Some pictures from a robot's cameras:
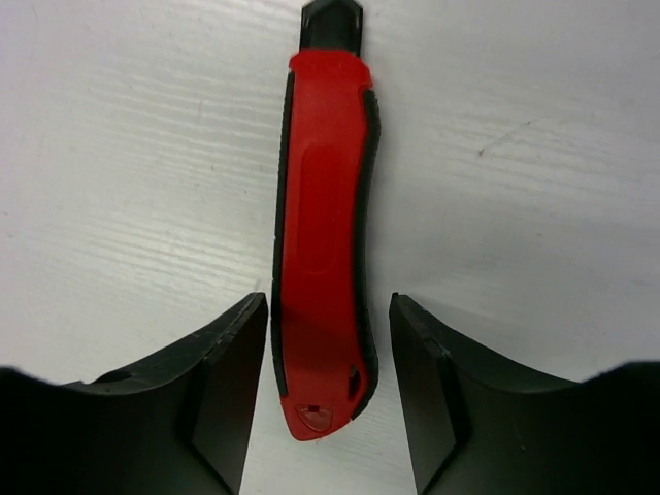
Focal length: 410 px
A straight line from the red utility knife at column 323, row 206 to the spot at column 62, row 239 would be 12 cm long.
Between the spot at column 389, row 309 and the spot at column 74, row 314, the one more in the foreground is the spot at column 389, row 309.
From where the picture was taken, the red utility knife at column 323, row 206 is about 13 cm away.
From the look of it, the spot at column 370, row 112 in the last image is 13 cm from the camera.
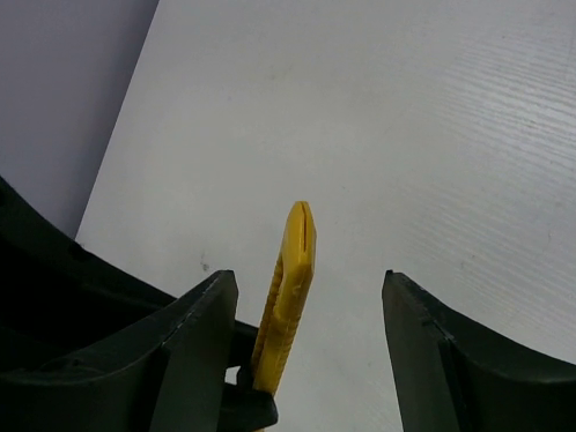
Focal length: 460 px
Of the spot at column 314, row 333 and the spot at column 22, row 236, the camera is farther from the spot at column 314, row 333.
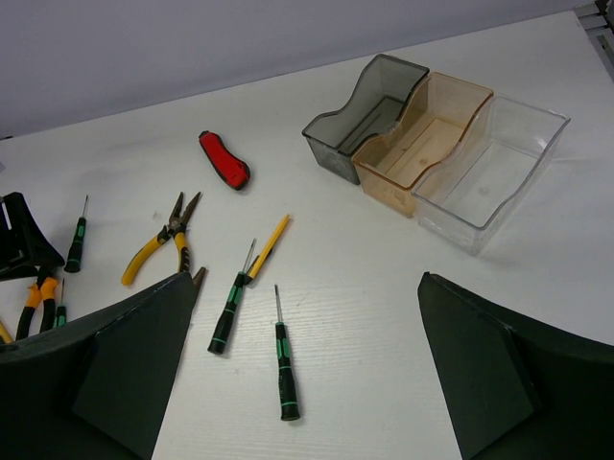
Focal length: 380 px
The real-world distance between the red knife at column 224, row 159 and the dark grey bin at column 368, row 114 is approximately 22 cm.
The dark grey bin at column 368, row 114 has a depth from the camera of 53 cm.
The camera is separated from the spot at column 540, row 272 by 37 cm.
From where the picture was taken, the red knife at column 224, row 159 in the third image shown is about 54 cm away.
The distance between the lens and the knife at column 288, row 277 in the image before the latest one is 13 cm.
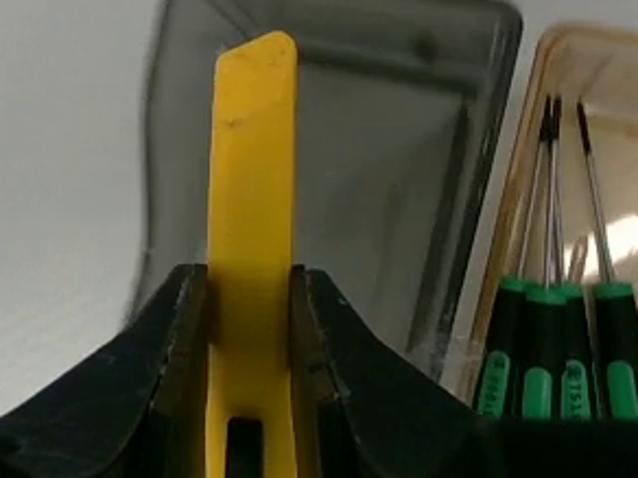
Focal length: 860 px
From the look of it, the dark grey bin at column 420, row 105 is 25 cm from the camera.
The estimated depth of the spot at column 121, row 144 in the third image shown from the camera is 67 cm.
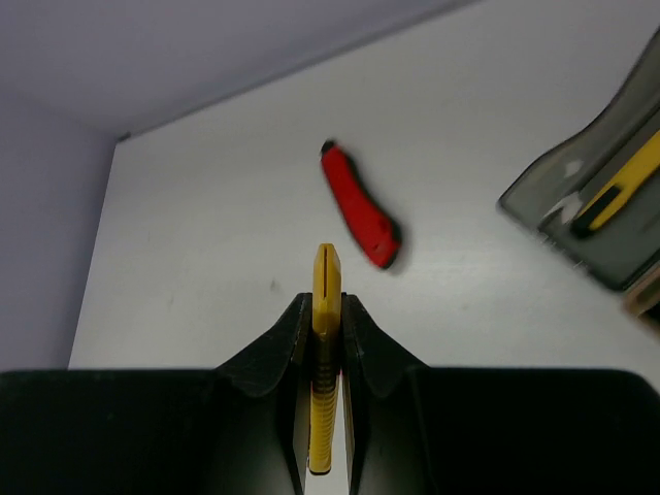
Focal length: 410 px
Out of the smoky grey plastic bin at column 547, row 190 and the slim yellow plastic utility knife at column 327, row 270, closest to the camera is the slim yellow plastic utility knife.
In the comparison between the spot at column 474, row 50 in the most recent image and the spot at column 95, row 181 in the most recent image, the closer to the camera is the spot at column 474, row 50 in the most recent image.
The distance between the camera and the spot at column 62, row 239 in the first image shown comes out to 17 cm.
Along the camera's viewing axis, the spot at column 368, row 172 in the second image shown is 32 cm out.
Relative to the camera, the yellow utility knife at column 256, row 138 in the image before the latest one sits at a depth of 13 cm.
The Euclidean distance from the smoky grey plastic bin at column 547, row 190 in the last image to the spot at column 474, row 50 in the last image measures 17 cm.
